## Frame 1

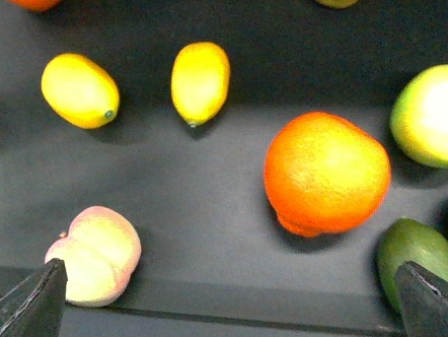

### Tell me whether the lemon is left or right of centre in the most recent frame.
Left

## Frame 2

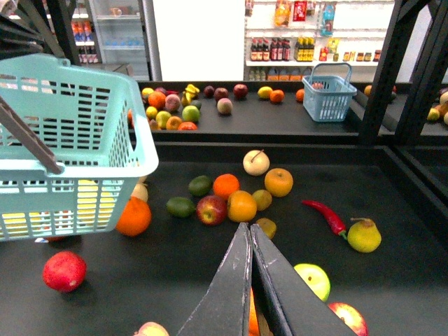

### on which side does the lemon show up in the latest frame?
Right

